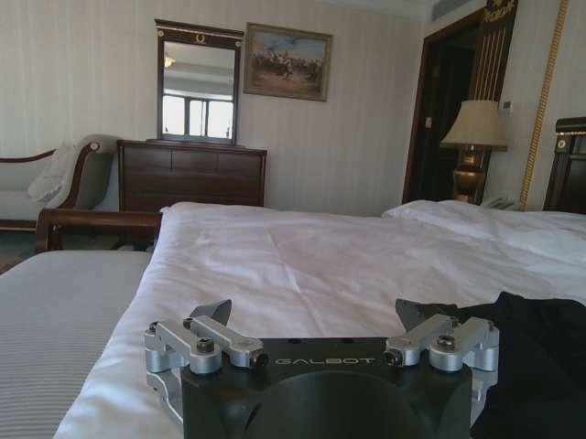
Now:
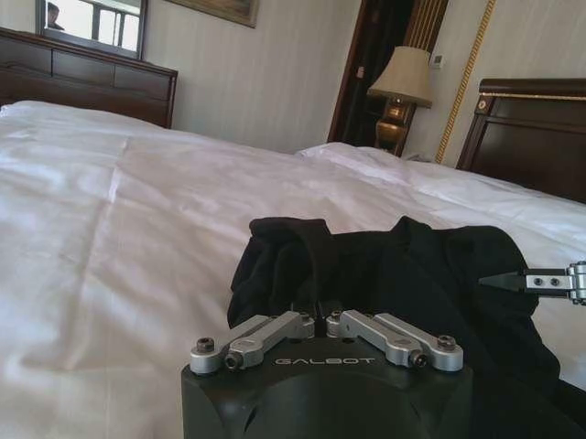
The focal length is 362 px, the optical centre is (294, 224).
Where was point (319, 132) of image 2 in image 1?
[394, 186]
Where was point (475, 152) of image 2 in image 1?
[562, 188]
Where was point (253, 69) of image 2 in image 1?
[328, 137]
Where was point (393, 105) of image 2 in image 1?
[467, 153]
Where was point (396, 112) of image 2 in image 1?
[470, 159]
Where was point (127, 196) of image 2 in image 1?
[304, 286]
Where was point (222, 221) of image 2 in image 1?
[370, 299]
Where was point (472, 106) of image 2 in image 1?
[551, 146]
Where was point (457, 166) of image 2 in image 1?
[544, 206]
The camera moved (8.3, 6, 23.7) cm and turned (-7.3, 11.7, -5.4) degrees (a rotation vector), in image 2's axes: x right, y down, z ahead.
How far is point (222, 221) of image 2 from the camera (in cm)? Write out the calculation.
Same point in image 1: (370, 299)
Lens distortion: small
Without the rotation = (370, 299) rotated by (7.3, -11.7, 5.4) degrees = (289, 254)
Disparity in x = 289 - 222 = 67 px
Pixels from centre = 289 - 294 = -5 px
Depth = (focal length · move right - pixels from centre · move ahead) / disparity = (362 · 8.3 - (-5) · 23.7) / 67 = (3004.6 - (-118.5)) / 67 = 3123.1 / 67 = 46.6 cm
